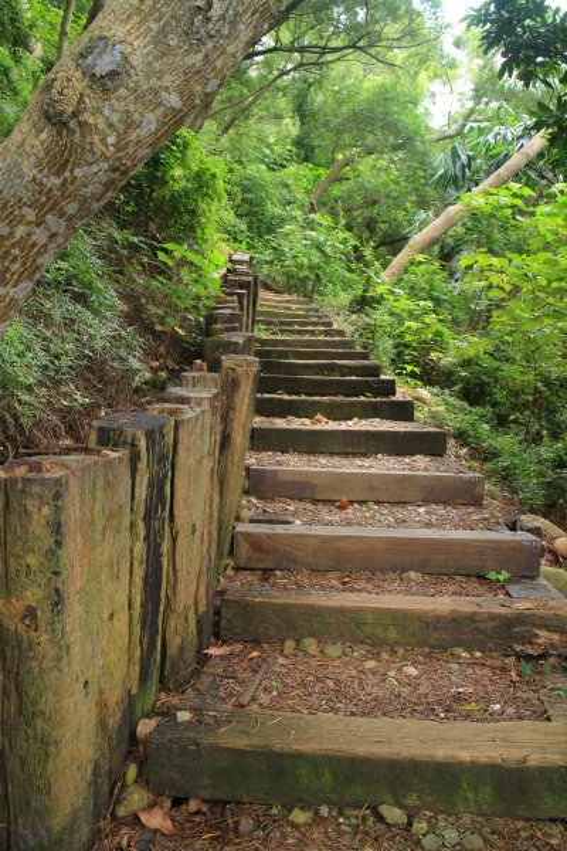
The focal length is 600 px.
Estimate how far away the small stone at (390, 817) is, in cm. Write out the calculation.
Edges: (377, 811), (407, 817)
True size ≈ 9.2 cm
Size in the image = sqrt((407 - 377)^2 + (817 - 811)^2) = 31 px
Depth = focal length * true size / size in the image = 600 * 9.2 / 31 = 178.1 cm
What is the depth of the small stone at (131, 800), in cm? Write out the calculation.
Edges: (115, 816), (149, 791)
True size ≈ 12.2 cm
Size in the image = sqrt((149 - 115)^2 + (816 - 791)^2) = 42 px
Depth = focal length * true size / size in the image = 600 * 12.2 / 42 = 174.3 cm
